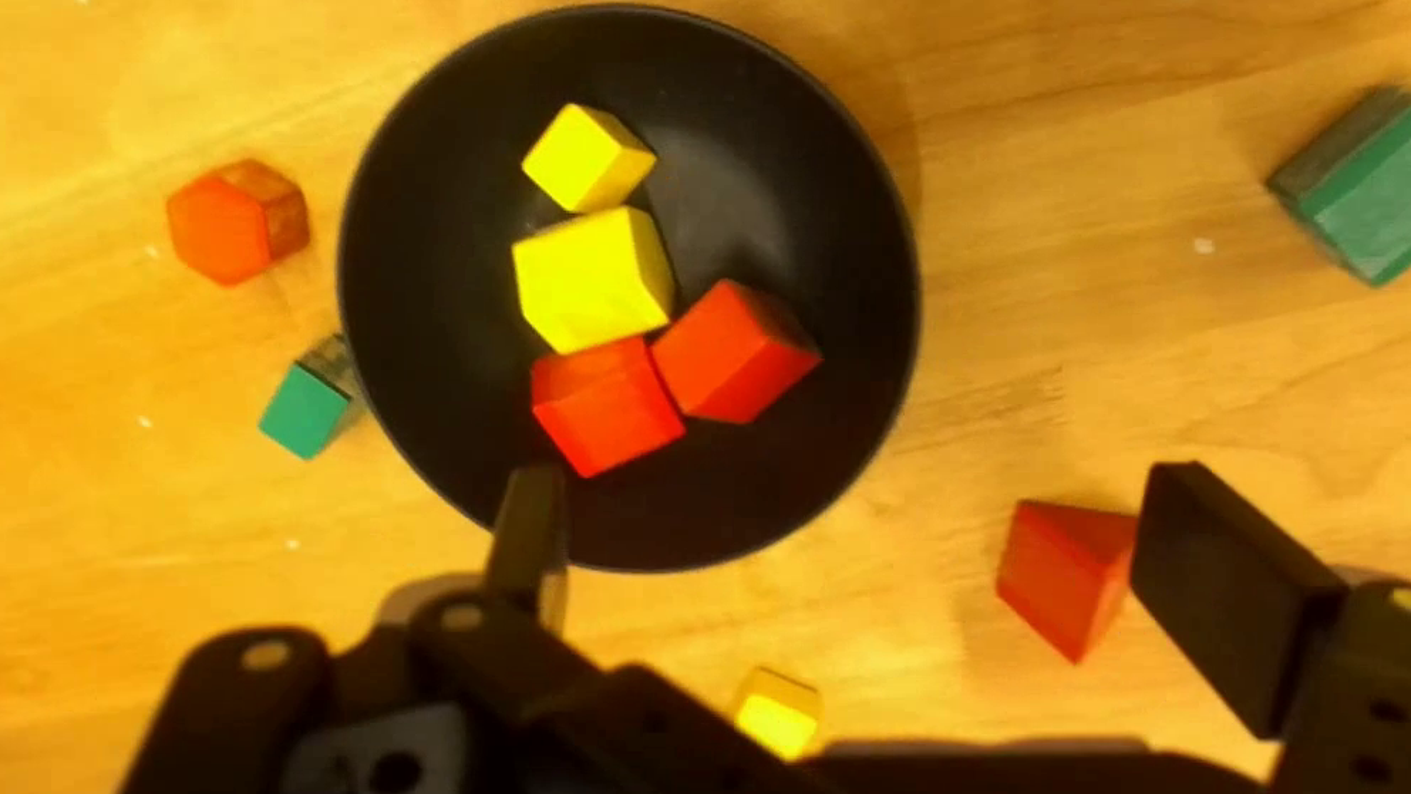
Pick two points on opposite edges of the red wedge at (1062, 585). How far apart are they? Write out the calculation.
Physical span ~ 5.0 cm
Opposite edges: (1053, 647), (1074, 505)
Span in pixels = sqrt((1074 - 1053)**2 + (647 - 505)**2) = 144 px
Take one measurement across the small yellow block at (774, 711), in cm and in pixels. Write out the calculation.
Physical span ~ 3.6 cm
Opposite edges: (738, 693), (818, 733)
Span in pixels = sqrt((818 - 738)**2 + (733 - 693)**2) = 89 px
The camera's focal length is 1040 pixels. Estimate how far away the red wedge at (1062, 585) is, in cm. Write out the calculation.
Depth = focal length * physical span / span in pixels = 1040 * 5.0 / 144 = 36.1 cm
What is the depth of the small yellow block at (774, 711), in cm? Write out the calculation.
Depth = focal length * physical span / span in pixels = 1040 * 3.6 / 89 = 42.1 cm
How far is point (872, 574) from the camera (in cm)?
39.7
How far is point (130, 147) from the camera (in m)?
0.378
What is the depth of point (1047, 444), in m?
0.365
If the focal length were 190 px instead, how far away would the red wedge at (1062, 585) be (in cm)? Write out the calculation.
Depth = focal length * physical span / span in pixels = 190 * 5.0 / 144 = 6.6 cm
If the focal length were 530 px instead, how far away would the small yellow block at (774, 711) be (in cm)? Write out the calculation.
Depth = focal length * physical span / span in pixels = 530 * 3.6 / 89 = 21.4 cm
